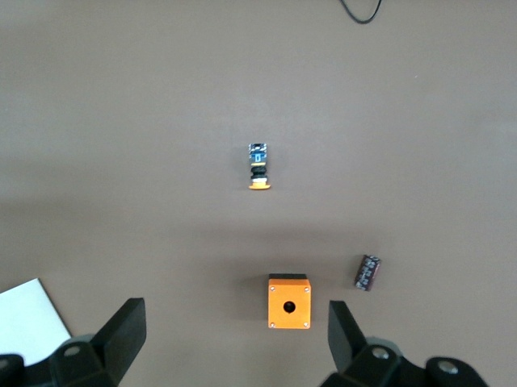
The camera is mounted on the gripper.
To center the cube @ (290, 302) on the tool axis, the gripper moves 67 mm to the right and 173 mm down.
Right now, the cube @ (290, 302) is 409 mm from the gripper tips.
